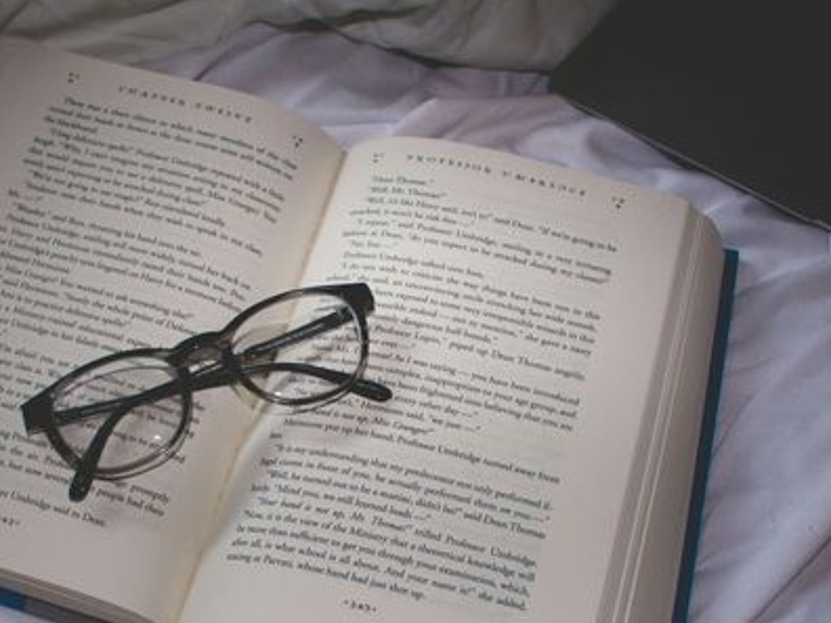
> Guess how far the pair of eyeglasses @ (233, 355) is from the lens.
About 55.1 centimetres from the camera.
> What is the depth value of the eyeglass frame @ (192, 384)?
I'd say 54.2 centimetres.
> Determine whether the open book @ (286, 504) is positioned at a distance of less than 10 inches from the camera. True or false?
False
